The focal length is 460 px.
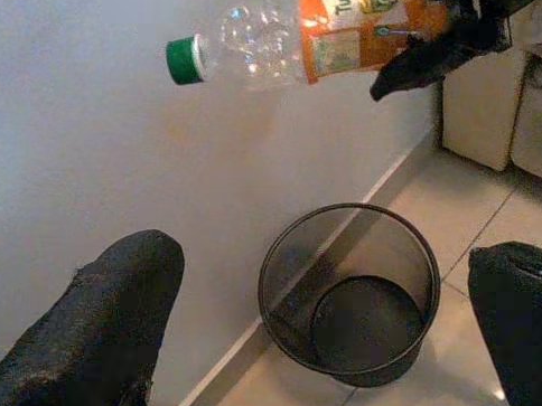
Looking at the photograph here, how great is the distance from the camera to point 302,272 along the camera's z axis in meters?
0.845

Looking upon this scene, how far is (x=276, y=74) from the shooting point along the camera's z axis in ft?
0.990

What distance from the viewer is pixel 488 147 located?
0.909 meters

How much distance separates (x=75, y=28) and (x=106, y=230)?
0.658ft

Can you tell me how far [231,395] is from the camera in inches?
34.03

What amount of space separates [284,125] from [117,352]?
0.535 m

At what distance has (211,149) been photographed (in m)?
0.521

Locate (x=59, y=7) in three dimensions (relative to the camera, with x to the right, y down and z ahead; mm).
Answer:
(-153, -142, 343)

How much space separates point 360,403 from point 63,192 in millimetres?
626

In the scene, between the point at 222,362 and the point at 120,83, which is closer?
the point at 120,83

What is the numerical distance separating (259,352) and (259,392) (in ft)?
0.233

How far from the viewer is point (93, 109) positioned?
0.400m

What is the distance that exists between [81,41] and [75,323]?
0.354 metres

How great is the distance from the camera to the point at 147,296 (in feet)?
0.267

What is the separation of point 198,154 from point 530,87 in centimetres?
54.2

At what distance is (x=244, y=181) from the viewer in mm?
592

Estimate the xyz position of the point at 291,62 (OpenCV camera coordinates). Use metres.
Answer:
(0.013, -0.089, 0.293)

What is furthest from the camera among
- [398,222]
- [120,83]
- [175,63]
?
[398,222]

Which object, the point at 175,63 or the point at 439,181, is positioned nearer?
the point at 175,63

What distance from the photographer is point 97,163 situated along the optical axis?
43.0 cm

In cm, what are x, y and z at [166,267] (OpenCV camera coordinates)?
(-2.1, 1.3, 9.2)

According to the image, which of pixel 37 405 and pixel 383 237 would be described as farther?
pixel 383 237

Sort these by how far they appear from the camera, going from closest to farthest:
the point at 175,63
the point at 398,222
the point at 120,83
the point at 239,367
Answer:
the point at 175,63 < the point at 120,83 < the point at 398,222 < the point at 239,367
